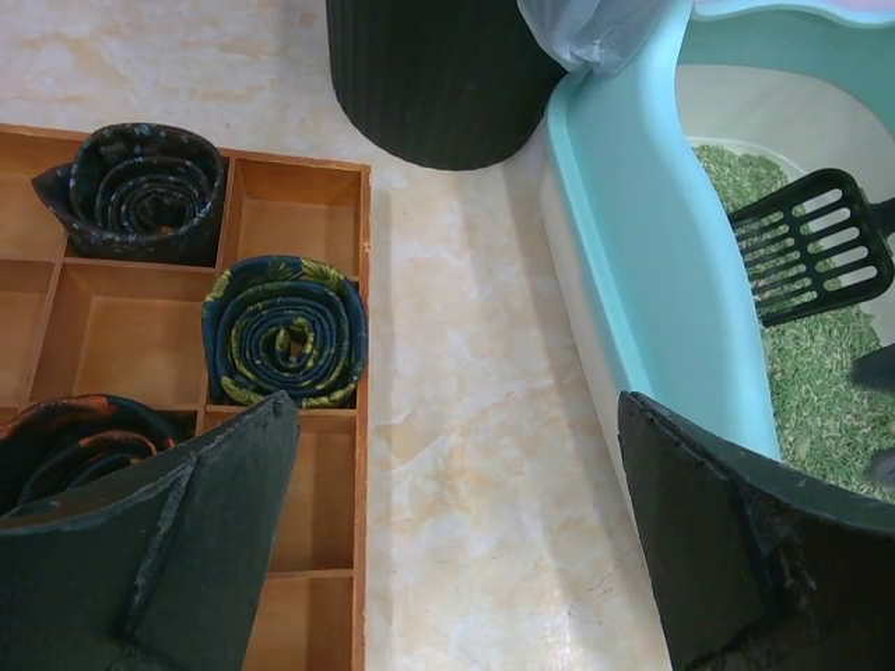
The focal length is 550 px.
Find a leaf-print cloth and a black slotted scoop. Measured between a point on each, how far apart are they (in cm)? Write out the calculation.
Leaf-print cloth: pixel (284, 318), depth ≈ 32.7 cm
Black slotted scoop: pixel (800, 250), depth ≈ 42.8 cm
Gap across the image ≈ 38.0 cm
Depth gap = 42.8 - 32.7 = 10.1 cm
Straight-line distance = √(gap across the image² + depth gap²) = √(38.0² + 10.1²) = 39.3 cm
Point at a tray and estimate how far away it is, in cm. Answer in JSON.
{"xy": [91, 325], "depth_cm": 33.4}
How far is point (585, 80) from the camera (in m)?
0.350
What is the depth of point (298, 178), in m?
0.372
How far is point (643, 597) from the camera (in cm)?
35.4
